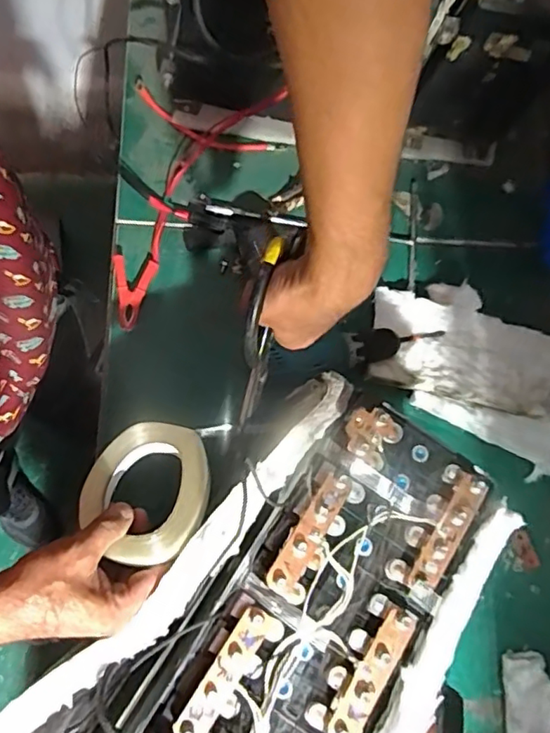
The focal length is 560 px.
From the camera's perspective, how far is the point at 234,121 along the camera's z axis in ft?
2.457

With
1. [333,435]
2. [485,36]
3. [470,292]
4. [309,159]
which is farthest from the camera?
[470,292]

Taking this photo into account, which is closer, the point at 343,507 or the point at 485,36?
the point at 343,507

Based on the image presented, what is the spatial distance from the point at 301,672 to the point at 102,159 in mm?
1374

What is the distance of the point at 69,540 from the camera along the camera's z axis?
408 mm

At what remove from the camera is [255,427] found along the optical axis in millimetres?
515

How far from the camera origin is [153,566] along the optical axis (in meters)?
0.436

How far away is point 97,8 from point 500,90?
870 mm

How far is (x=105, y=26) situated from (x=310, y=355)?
96.2cm

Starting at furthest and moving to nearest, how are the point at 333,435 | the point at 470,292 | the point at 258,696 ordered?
1. the point at 470,292
2. the point at 333,435
3. the point at 258,696

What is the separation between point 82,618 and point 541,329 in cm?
66.7

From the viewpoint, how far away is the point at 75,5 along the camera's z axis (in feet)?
3.769

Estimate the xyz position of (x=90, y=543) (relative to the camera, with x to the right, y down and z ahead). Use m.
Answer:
(-0.145, 0.136, 0.410)

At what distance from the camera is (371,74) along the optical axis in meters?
0.269

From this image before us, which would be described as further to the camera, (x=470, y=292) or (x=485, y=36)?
(x=470, y=292)

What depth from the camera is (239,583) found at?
17.49 inches

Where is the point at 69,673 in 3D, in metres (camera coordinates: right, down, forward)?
(-0.159, 0.233, 0.403)

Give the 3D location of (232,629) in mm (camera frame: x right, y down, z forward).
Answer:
(-38, 203, 433)

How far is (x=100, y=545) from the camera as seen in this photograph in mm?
416

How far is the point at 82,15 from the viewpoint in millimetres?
1165

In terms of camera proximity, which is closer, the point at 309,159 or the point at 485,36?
the point at 309,159

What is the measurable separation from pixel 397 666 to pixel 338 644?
0.148 feet

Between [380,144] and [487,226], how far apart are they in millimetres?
612
